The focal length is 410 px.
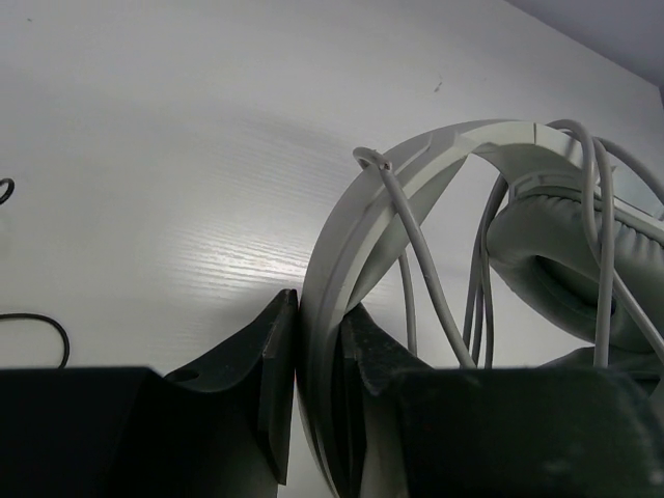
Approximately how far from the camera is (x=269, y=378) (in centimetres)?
7.4

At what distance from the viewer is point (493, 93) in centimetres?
46.8

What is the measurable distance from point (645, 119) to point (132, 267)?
73.7 centimetres

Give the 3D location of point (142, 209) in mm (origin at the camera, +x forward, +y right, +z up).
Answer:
(270, -129, 31)

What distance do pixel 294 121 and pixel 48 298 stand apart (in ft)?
0.72

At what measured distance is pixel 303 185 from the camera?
32.8 centimetres

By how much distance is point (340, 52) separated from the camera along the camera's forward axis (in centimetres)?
38.3

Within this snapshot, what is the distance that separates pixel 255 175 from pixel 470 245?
21.3cm

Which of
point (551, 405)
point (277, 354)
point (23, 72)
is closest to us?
point (551, 405)

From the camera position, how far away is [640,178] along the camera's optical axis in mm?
153

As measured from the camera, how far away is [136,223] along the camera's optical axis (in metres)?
0.27

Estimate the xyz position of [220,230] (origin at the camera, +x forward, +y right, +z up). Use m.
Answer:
(0.289, -0.082, 0.017)

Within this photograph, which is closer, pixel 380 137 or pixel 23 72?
pixel 23 72

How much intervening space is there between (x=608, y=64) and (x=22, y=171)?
74.6cm

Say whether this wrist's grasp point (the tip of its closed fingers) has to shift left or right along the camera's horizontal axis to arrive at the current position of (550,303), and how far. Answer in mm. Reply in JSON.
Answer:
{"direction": "right", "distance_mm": 110}

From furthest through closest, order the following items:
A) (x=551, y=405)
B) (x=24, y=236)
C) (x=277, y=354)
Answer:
(x=24, y=236) → (x=277, y=354) → (x=551, y=405)

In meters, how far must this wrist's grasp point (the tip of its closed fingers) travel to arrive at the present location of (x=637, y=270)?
0.12

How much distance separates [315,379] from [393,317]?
22.5 centimetres

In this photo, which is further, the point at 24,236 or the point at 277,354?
the point at 24,236

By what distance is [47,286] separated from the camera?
0.775ft

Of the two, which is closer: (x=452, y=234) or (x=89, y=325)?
(x=89, y=325)

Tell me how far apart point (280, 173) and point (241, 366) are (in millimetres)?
259

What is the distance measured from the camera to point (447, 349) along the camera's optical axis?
0.35m

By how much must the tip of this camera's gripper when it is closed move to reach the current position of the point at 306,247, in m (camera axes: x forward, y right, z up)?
(0.165, -0.016, 0.022)

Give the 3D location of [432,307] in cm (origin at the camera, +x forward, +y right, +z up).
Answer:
(35.1, 8.4, -4.6)

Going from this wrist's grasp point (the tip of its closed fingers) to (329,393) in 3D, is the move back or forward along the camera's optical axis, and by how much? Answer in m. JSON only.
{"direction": "back", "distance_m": 0.035}

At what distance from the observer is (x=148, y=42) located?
303 millimetres
